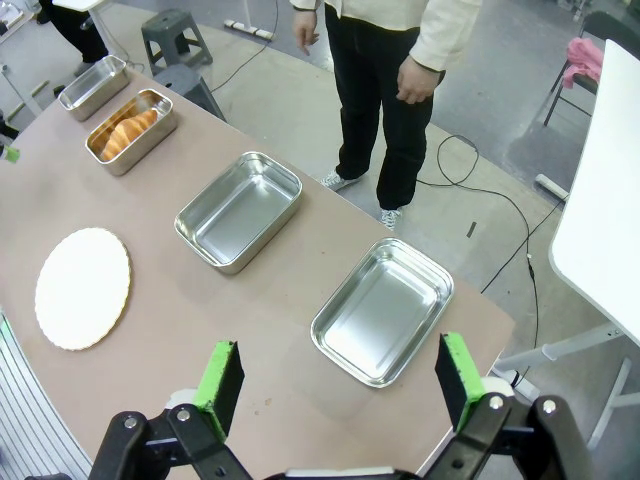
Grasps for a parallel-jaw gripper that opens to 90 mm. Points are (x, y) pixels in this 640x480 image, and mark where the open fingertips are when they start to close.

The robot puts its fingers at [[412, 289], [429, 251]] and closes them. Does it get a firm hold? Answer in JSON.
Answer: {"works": true}

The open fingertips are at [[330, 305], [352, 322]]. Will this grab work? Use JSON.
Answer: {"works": false, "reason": "off_balance"}

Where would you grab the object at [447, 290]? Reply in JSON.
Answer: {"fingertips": [[345, 262], [376, 280]]}

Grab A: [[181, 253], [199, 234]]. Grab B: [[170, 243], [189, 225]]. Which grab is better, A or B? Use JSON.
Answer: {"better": "A", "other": "finger_hits_object"}

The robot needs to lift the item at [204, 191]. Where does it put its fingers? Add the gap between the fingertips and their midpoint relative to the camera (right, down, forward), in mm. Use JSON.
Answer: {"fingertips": [[264, 220], [287, 241]], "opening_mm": 52, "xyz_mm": [-68, -25, 544]}

